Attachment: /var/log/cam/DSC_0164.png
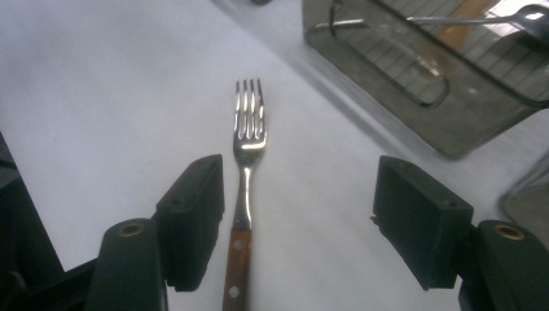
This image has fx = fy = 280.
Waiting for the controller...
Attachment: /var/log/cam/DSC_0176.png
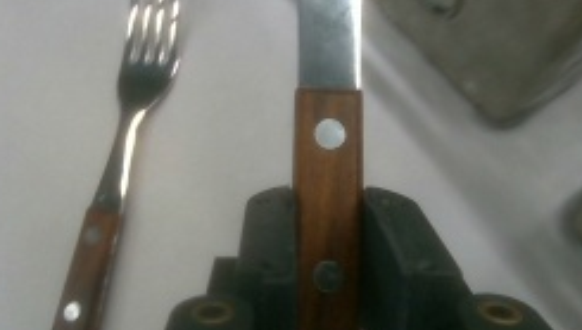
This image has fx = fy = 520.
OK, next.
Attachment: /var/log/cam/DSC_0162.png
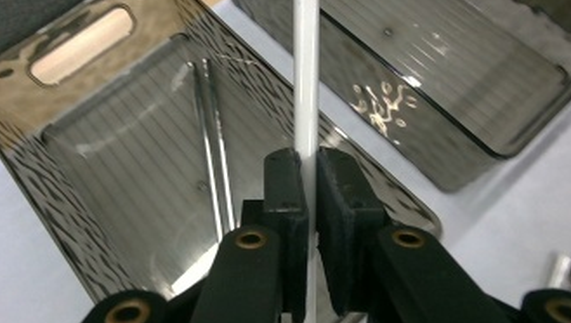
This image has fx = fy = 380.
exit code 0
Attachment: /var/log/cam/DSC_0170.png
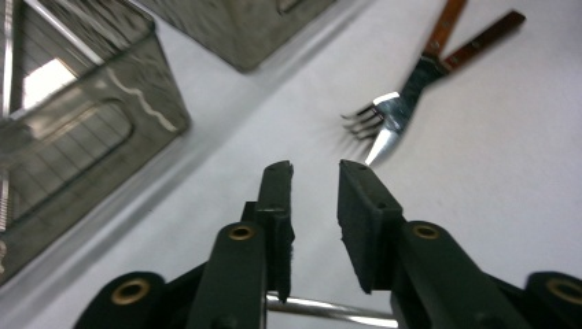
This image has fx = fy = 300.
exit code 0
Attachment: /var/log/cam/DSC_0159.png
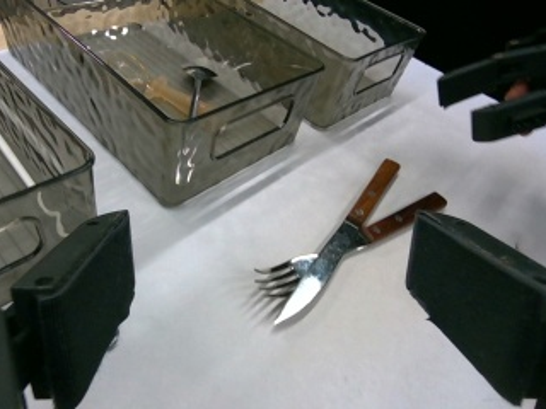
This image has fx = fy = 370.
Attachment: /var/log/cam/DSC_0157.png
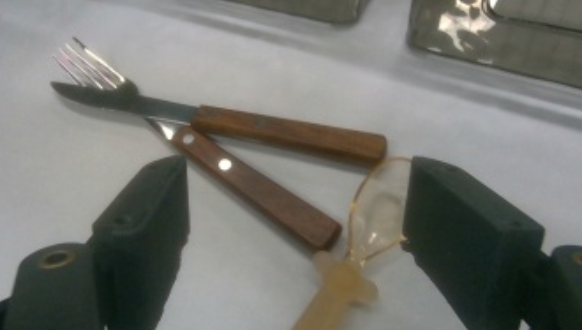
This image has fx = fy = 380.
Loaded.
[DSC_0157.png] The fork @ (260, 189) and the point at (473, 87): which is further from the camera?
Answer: I think the point at (473, 87).
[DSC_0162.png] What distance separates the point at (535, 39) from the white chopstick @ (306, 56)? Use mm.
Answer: They're about 301 millimeters apart.
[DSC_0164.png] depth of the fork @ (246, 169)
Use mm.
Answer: That's 199 millimeters.
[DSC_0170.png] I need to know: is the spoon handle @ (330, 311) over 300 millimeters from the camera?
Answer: No
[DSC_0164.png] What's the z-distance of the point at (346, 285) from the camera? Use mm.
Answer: Around 169 millimeters.
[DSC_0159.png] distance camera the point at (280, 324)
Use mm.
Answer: It's roughly 224 millimeters from the lens.
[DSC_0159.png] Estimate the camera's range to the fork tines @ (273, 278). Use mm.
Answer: Maybe 243 millimeters.
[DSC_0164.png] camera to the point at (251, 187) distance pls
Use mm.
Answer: It's about 196 millimeters away.
